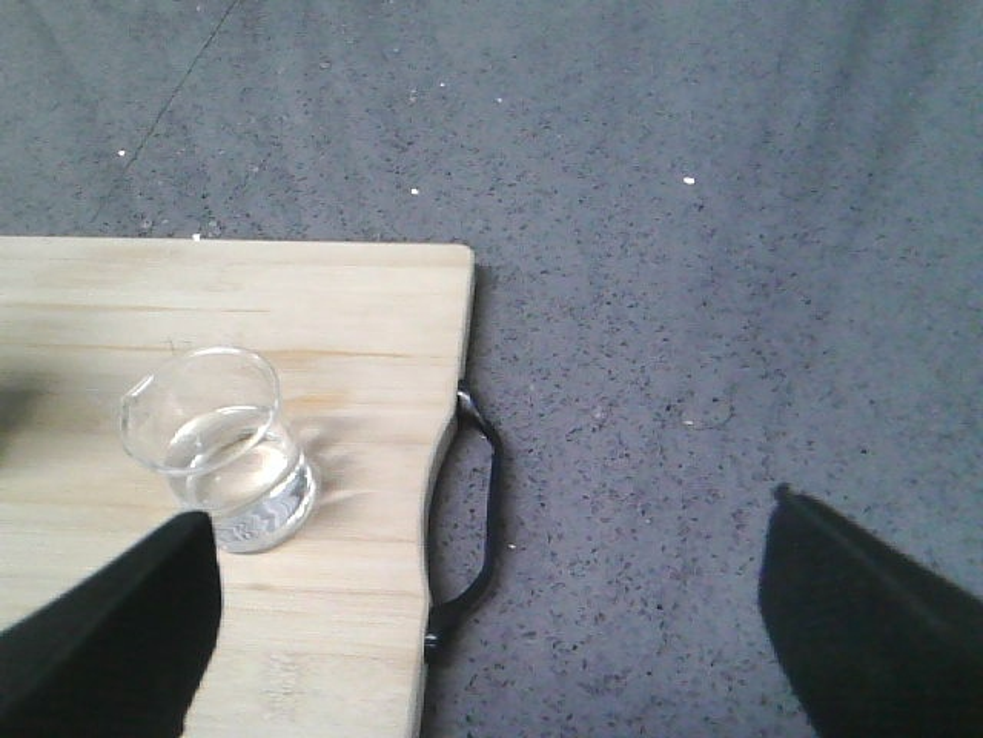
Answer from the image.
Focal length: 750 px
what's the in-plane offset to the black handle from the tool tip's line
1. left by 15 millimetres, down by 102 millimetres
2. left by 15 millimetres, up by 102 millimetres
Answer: 1. left by 15 millimetres, down by 102 millimetres
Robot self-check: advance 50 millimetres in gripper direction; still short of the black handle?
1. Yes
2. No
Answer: 1. Yes
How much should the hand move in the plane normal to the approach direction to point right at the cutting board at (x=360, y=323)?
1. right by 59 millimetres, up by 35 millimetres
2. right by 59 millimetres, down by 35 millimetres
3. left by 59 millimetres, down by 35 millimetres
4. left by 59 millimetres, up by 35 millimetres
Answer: 3. left by 59 millimetres, down by 35 millimetres
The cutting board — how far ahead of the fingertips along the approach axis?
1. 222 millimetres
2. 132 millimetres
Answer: 1. 222 millimetres
